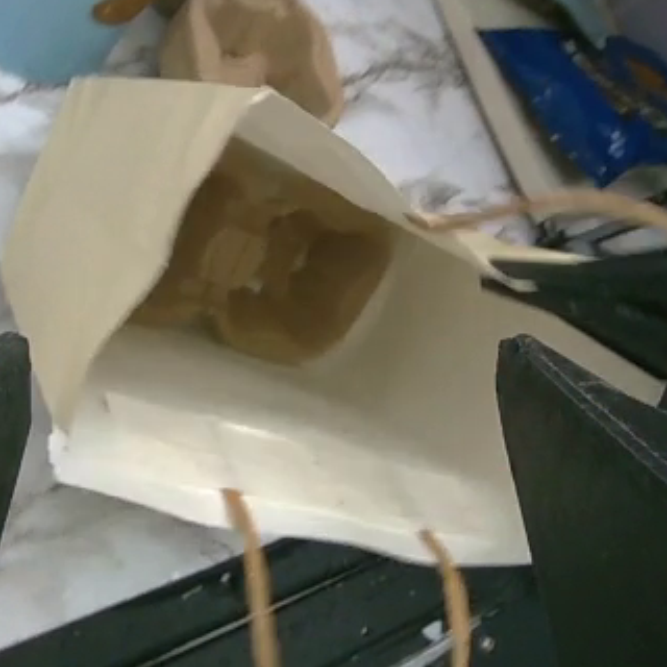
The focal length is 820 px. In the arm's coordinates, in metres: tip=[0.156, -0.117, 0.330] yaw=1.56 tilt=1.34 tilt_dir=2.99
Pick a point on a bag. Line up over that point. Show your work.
Bag: at (240, 315)
Where the gripper would land: (77, 445)
Gap right in the image: about 0.127 m
Gap up in the image: about 0.107 m
Image right, in the arm's axes = (cos(yaw), sin(yaw)) = (cos(1.56), sin(1.56)) = (0.011, 1.000)
Image up, in the arm's axes = (-sin(yaw), cos(yaw)) = (-1.000, 0.011)
Move = gap right * image right + gap up * image up = 0.127 * (0.011, 1.000) + 0.107 * (-1.000, 0.011) = (-0.106, 0.128) m
Target = tip + move = (0.156, -0.117) + (-0.106, 0.128) = (0.050, 0.011) m
Distance to move = sqrt((-0.106)^2 + 0.128^2) = 0.166 m
Lined up already (within 0.02 m)? 0.166 >= 0.02, so no
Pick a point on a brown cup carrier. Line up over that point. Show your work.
Brown cup carrier: at (240, 30)
Where the gripper would land: (77, 445)
Gap right in the image: about 0.121 m
Gap up in the image: about 0.301 m
Image right, in the arm's axes = (cos(yaw), sin(yaw)) = (cos(1.56), sin(1.56)) = (0.011, 1.000)
Image up, in the arm's axes = (-sin(yaw), cos(yaw)) = (-1.000, 0.011)
Move = gap right * image right + gap up * image up = 0.121 * (0.011, 1.000) + 0.301 * (-1.000, 0.011) = (-0.300, 0.124) m
Target = tip + move = (0.156, -0.117) + (-0.300, 0.124) = (-0.144, 0.007) m
Distance to move = sqrt((-0.300)^2 + 0.124^2) = 0.325 m
Lined up already (within 0.02 m)? 0.325 >= 0.02, so no
